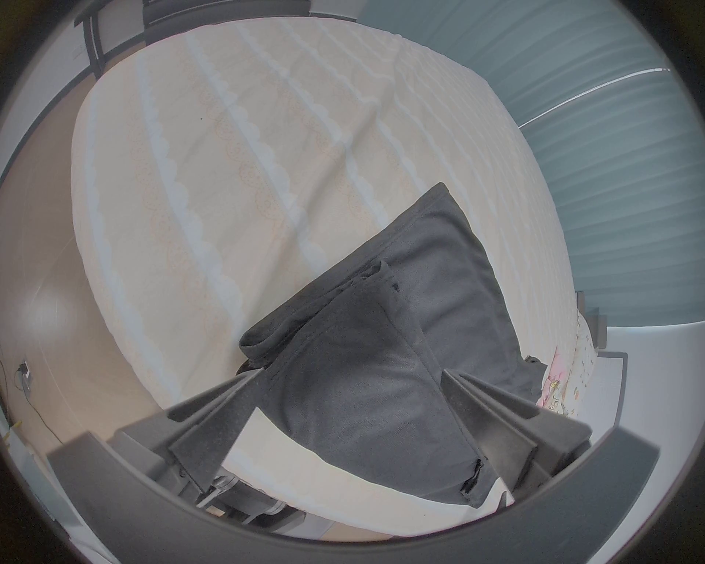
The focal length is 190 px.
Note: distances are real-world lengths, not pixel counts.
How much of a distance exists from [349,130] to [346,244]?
0.129m

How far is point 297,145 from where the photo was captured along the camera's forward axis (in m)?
0.147

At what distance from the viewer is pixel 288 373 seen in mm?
131

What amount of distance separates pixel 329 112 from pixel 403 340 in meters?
0.247

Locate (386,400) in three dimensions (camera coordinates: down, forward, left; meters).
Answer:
(0.109, 0.157, -0.032)

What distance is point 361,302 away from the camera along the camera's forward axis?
15.1 centimetres

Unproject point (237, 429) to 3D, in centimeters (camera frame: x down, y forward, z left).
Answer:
(6.3, 6.0, 4.8)

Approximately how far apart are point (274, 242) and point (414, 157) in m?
0.198

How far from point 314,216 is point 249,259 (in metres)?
0.062

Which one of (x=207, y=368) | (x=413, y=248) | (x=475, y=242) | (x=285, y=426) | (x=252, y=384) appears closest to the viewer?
(x=252, y=384)

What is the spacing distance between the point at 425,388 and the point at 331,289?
138mm

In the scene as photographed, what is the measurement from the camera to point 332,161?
158mm

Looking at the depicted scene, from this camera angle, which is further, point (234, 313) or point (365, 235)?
point (365, 235)

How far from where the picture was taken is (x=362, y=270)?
159 mm

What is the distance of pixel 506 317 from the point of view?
251 millimetres

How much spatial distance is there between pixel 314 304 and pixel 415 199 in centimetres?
15.8

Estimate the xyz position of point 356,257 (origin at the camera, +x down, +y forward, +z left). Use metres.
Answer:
(-0.020, 0.158, -0.004)

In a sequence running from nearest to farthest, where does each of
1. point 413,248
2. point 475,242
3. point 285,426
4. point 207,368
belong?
point 207,368, point 285,426, point 413,248, point 475,242

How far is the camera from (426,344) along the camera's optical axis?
6.92 inches

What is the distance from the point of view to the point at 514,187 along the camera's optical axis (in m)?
0.346

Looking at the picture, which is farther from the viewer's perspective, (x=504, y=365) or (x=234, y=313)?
(x=504, y=365)

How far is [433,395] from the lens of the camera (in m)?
0.172

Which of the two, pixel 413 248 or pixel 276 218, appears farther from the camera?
pixel 413 248
